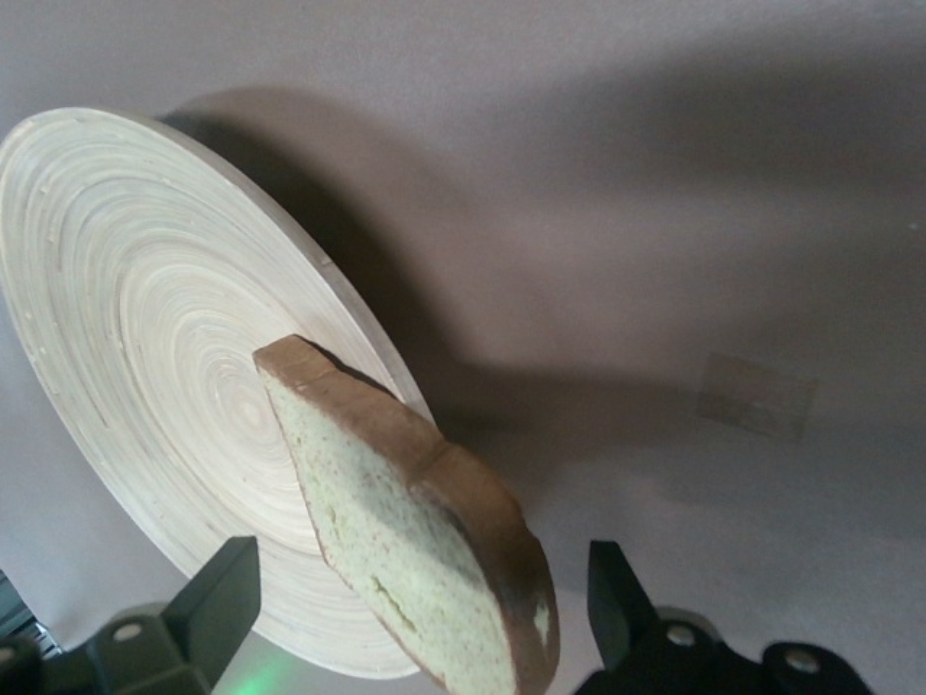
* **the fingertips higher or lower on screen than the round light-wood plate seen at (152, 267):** lower
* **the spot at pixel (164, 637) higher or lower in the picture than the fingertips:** lower
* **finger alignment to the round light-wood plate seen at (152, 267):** 133 millimetres to the left and 86 millimetres up
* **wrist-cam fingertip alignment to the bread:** 2 millimetres to the left and 10 millimetres up
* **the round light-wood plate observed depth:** 257 millimetres
